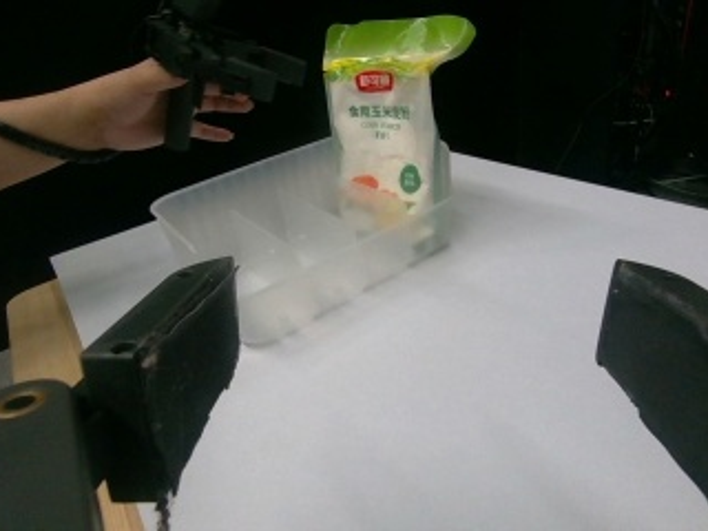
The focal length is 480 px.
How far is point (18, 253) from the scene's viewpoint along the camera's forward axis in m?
1.253

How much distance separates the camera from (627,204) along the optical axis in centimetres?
45.3

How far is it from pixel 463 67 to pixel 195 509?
58.70 inches

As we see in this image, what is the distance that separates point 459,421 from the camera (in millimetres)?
274

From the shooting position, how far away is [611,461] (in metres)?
0.236

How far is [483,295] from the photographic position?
1.218 feet

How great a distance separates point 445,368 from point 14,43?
1114 millimetres

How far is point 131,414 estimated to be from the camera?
0.211 ft

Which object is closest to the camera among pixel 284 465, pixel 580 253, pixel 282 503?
pixel 282 503

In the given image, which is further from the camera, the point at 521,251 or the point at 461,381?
the point at 521,251

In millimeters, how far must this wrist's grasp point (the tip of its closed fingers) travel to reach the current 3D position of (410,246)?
300

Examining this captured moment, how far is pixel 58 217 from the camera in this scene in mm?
1240

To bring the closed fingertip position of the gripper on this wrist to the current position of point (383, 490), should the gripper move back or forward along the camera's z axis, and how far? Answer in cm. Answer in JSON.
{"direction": "forward", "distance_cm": 13.4}

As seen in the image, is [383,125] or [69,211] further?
[69,211]

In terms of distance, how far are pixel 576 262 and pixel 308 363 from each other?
0.231 meters

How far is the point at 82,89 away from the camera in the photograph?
41.5cm

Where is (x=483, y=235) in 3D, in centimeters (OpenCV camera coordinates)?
(12.3, -2.8, 45.1)

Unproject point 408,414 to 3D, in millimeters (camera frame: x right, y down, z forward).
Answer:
(32, 89, 285)

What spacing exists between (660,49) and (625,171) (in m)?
0.438

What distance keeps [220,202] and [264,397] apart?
0.645 ft

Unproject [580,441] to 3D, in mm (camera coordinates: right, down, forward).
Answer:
(120, 93, 249)

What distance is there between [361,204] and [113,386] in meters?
0.395

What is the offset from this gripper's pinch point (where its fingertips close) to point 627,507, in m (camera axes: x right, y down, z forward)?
(0.113, 0.105, 0.104)

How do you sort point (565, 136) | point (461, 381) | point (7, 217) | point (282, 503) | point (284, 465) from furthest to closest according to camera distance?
point (565, 136)
point (7, 217)
point (461, 381)
point (284, 465)
point (282, 503)

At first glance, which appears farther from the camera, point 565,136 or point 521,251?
point 565,136

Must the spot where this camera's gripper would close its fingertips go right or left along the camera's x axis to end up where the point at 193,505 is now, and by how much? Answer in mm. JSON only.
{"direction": "left", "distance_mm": 98}

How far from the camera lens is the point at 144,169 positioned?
4.024ft
